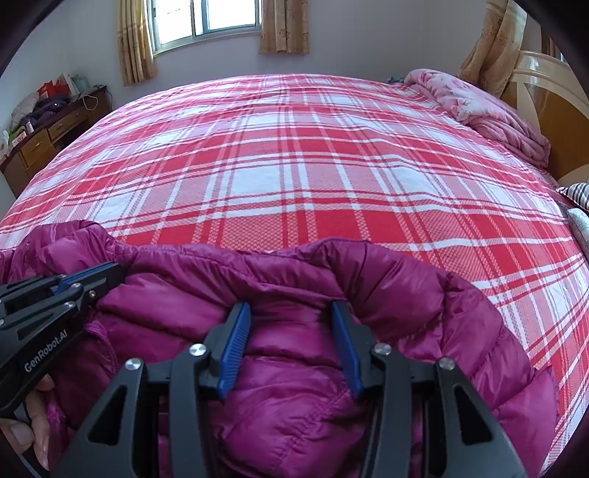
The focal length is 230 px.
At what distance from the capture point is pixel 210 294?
0.11 metres

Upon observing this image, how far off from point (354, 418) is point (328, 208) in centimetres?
14.0

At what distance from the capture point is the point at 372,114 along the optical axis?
0.34 metres

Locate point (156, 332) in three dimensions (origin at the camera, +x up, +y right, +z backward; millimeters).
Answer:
(-42, -66, -94)

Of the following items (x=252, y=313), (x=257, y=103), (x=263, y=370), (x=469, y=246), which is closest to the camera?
(x=263, y=370)

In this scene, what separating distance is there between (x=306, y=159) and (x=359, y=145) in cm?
8.0

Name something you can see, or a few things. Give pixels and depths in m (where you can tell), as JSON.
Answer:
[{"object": "jacket", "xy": [405, 294], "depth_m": 0.098}, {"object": "wooden dresser", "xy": [48, 135]}]

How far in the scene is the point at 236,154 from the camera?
22.6 centimetres

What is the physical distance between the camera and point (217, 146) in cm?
24.5

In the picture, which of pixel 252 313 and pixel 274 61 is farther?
pixel 274 61

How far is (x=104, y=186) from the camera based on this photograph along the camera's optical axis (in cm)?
20.9

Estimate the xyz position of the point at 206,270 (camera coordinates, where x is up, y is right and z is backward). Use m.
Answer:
(-0.011, -0.041, -0.109)

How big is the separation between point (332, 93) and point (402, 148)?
323mm

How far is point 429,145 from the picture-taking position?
10.56 inches

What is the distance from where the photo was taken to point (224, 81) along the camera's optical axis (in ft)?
2.17

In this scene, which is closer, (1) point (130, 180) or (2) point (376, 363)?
(2) point (376, 363)

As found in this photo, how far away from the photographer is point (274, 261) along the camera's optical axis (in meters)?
0.11

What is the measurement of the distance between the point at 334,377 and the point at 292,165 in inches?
7.26
